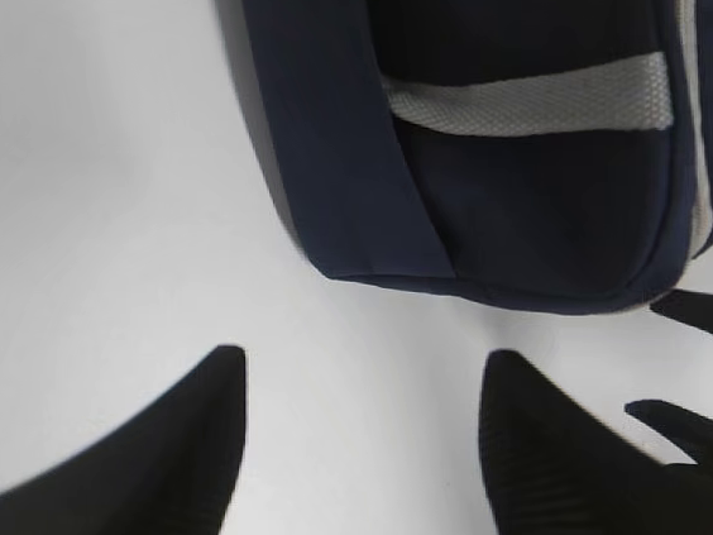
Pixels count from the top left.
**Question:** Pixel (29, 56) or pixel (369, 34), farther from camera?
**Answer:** pixel (29, 56)

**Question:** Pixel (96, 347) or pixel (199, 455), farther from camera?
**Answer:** pixel (96, 347)

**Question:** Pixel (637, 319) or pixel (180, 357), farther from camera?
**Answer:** pixel (637, 319)

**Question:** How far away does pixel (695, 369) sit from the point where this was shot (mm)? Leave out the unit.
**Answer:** 505

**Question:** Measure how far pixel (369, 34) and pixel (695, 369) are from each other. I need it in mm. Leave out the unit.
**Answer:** 414

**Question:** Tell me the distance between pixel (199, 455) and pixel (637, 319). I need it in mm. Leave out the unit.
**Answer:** 453

